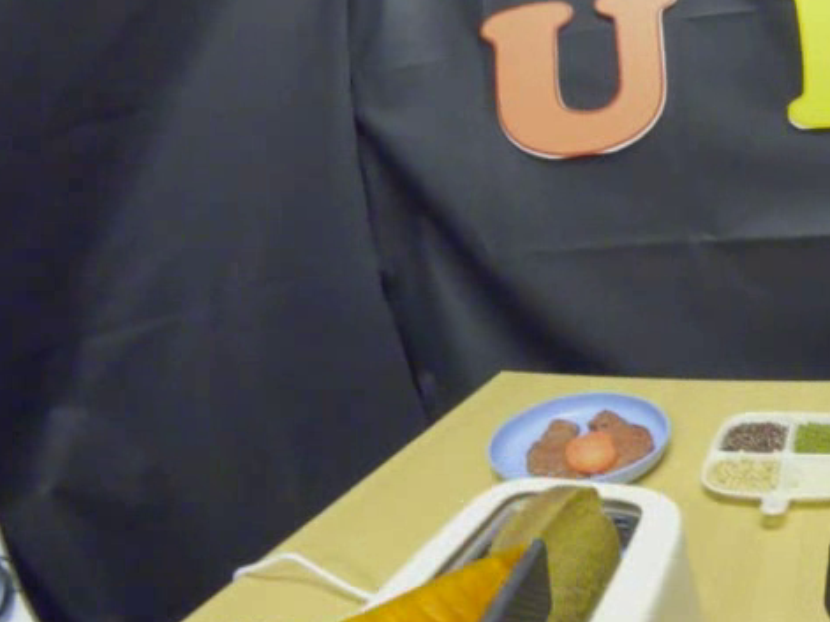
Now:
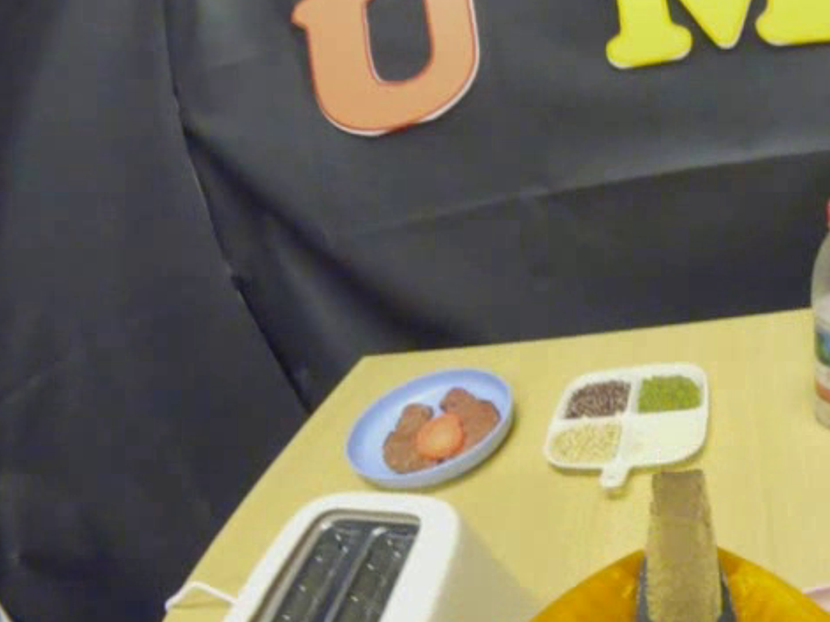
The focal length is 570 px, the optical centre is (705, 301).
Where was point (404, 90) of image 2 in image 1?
[588, 120]
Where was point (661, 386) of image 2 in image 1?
[817, 432]
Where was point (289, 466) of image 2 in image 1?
[409, 461]
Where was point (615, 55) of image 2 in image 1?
[797, 115]
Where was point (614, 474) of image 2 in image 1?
[774, 504]
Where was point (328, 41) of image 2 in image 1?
[516, 60]
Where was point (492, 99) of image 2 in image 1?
[673, 141]
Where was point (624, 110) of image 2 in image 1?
[799, 168]
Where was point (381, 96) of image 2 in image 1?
[564, 121]
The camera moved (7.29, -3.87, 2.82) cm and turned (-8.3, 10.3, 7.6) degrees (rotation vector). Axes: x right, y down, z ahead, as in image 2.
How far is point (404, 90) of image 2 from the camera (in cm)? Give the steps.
Same point in image 1: (588, 120)
Lens distortion: too large to triangulate
Estimated depth ≈ 66.6 cm
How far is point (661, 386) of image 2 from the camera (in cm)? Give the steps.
Same point in image 1: (817, 432)
Lens distortion: too large to triangulate
Estimated depth ≈ 57.2 cm
